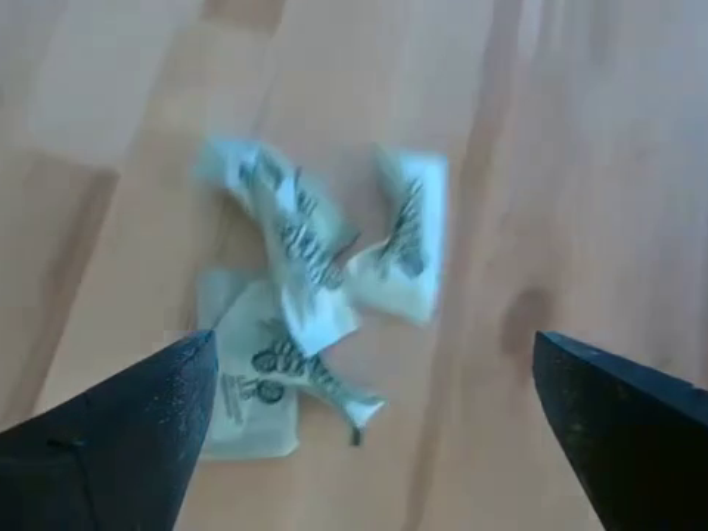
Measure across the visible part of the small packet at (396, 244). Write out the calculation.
True size ≈ 6.1 cm
Endpoints: (387, 312), (409, 153)
Size in pixels = √((409 - 387)² + (312 - 153)²) = 161 px
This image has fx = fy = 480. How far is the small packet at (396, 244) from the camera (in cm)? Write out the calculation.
Distance = focal length · true size / size in pixels = 480 · 6.1 / 161 = 18.2 cm
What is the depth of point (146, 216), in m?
0.17
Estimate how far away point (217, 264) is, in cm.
16.9
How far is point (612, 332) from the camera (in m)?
0.17
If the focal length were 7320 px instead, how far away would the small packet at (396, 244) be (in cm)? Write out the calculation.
Distance = focal length · true size / size in pixels = 7320 · 6.1 / 161 = 277.3 cm
